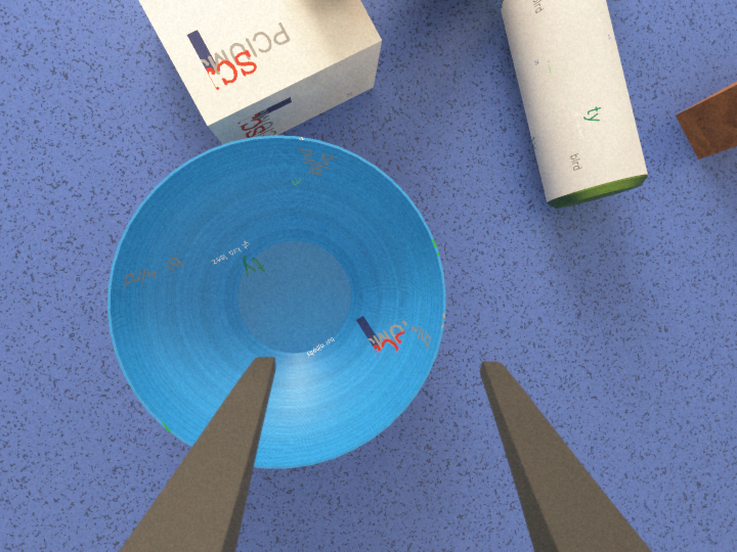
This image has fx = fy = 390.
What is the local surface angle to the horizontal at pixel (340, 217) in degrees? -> Approximately 47°.
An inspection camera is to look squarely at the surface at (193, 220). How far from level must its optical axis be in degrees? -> Approximately 38°.
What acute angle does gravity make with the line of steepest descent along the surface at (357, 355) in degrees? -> Approximately 45°.
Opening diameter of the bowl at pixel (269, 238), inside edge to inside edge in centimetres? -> Approximately 15.8 centimeters.
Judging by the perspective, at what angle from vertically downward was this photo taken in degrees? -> Approximately 5°.
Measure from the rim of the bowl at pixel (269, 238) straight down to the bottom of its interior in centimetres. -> Approximately 5.6 centimeters.
